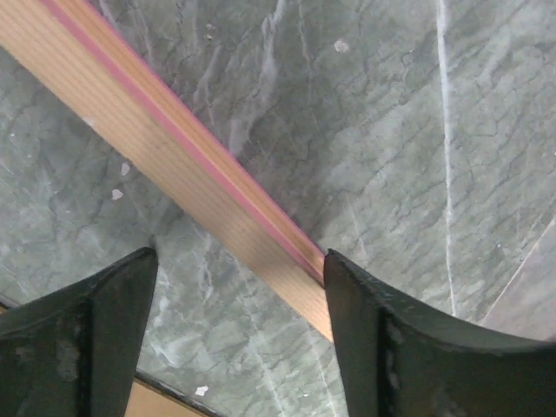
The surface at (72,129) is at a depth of 11.9 centimeters.
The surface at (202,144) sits 11.8 centimeters from the camera.
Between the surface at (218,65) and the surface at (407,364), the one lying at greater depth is the surface at (218,65).
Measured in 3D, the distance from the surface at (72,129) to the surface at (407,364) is 11.7 centimeters.
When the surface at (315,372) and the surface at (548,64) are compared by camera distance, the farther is the surface at (315,372).
